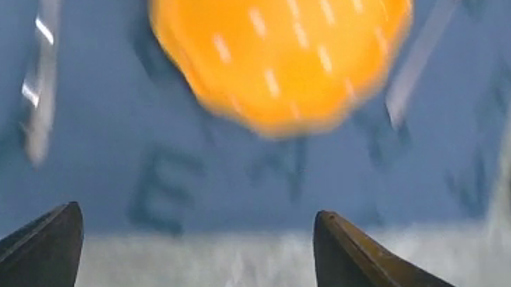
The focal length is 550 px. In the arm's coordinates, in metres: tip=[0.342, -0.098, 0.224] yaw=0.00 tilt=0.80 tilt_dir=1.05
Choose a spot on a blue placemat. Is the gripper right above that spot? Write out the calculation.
Blue placemat: pixel (153, 164)
Going straight down, the gripper lands at: (54, 117)
Offset right in the picture ≈ 0.063 m
Offset up in the picture ≈ -0.034 m
Picture right, in the arm's axes = (cos(yaw), sin(yaw)) = (cos(0.00), sin(0.00)) = (1.000, 0.000)
Picture up, in the arm's axes = (-sin(yaw), cos(yaw)) = (0.000, 1.000)
Move = offset right × picture right + offset up × picture up = 0.063 × (1.000, 0.000) + (-0.034) × (0.000, 1.000) = (0.063, -0.034) m
Goal = tip + move = (0.342, -0.098) + (0.063, -0.034) = (0.405, -0.132) m
Distance to move = √(0.063² + (-0.034)²) = 0.072 m
Lined up (within 0.02 m)? 0.072 ≥ 0.02, so no
